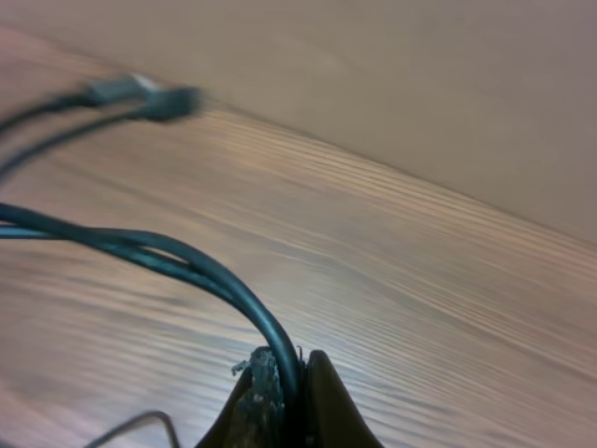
Prompt: Can you tell how far pixel x=183, y=304 is from the camera, in centimeters?
Response: 38.6

Prompt: Along the viewing direction, how far away is pixel x=465, y=76, in centimeters?
Response: 39.0

Prompt: Next: pixel x=59, y=407 or pixel x=179, y=179, which is closer to the camera?
Response: pixel x=59, y=407

Prompt: Please tell me the depth of pixel x=544, y=228 as seen from the camera. Use centimeters.
Response: 48.7

Prompt: Straight-line distance, pixel x=282, y=116 to pixel x=330, y=29, in centimeters?
Response: 13.4

Prompt: Where along the depth axis is pixel x=282, y=116, counting from the camera, in centimeters?
Response: 51.0

